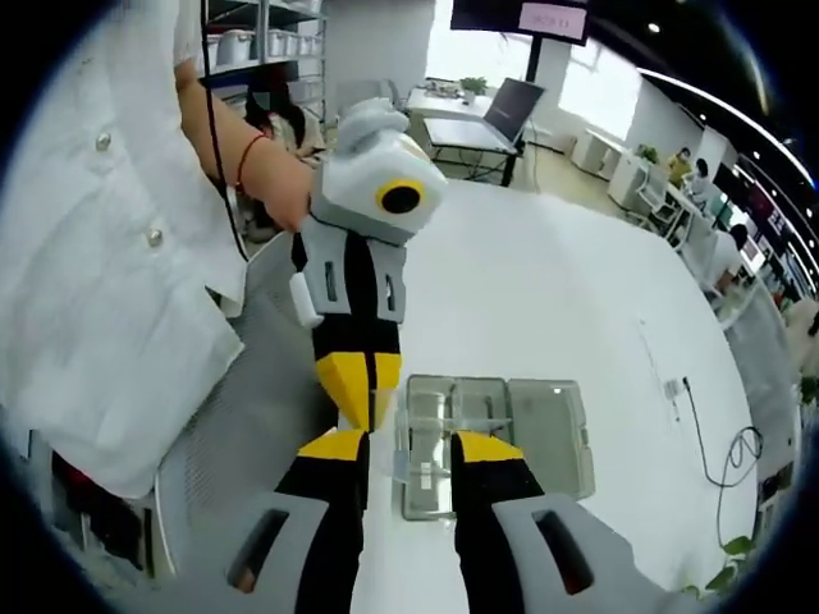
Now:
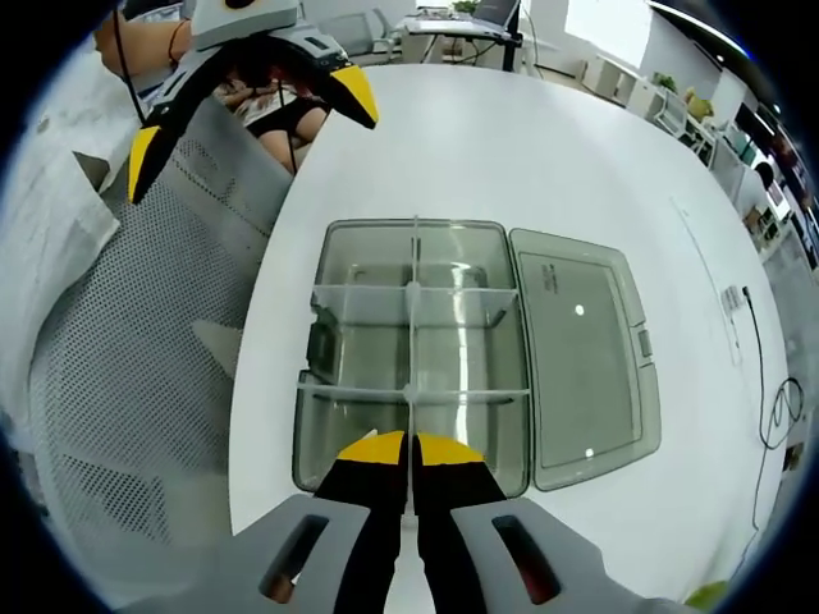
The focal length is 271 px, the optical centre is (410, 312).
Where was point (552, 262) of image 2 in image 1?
[530, 395]
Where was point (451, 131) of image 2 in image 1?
[467, 276]
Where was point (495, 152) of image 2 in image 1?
[499, 299]
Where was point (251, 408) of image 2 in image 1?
hidden
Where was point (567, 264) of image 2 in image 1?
[539, 395]
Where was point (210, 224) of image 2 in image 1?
[302, 352]
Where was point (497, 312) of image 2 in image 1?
[498, 426]
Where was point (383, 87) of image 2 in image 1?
hidden
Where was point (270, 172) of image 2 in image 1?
hidden
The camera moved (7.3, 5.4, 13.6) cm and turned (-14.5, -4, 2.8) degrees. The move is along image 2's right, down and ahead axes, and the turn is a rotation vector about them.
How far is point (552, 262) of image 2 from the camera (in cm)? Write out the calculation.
Match in image 1: (530, 395)
Lens distortion: too large to triangulate
Depth by eye ≈ 17.6 cm
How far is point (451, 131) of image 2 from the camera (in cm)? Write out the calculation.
Match in image 1: (467, 276)
Lens distortion: too large to triangulate
Depth by eye ≈ 29.7 cm
